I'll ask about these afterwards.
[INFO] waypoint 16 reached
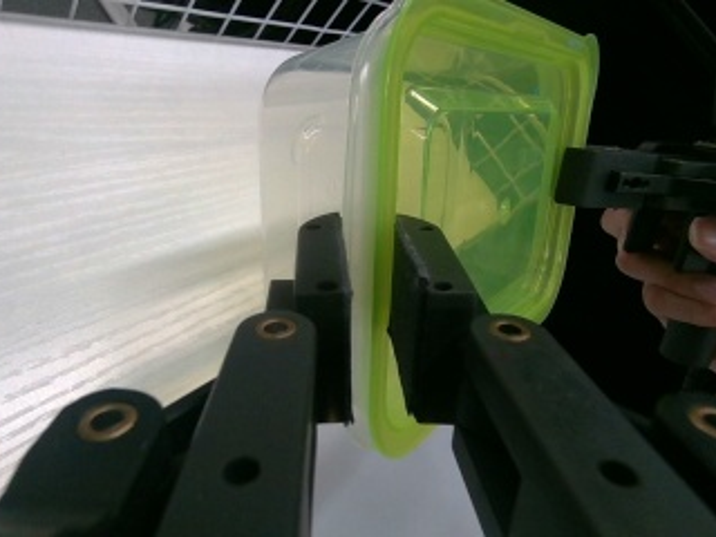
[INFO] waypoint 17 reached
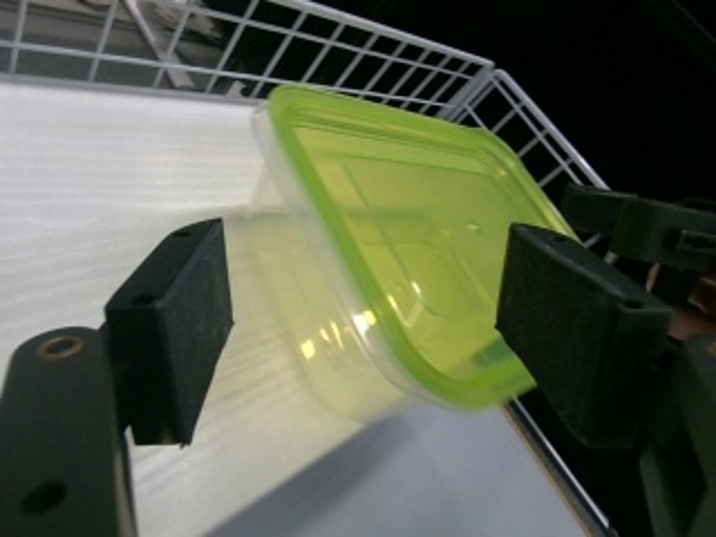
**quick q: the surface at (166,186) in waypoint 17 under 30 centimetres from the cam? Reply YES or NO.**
NO

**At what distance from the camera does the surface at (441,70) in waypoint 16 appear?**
approximately 18.0 centimetres

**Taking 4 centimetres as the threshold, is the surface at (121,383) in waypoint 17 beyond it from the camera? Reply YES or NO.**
YES

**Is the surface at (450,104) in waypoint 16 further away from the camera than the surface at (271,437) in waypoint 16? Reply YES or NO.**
YES

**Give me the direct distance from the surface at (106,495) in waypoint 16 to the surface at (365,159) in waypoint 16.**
approximately 7.9 centimetres

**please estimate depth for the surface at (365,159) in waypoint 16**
approximately 10.5 centimetres

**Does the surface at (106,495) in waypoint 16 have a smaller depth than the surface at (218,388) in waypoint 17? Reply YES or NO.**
YES

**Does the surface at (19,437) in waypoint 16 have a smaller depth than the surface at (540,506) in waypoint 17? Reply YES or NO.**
YES

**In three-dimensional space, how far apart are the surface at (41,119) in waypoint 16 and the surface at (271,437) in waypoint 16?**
approximately 39.4 centimetres

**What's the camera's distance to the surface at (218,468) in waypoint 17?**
approximately 31.9 centimetres

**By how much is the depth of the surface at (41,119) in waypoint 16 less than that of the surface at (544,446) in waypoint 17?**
21.6 centimetres

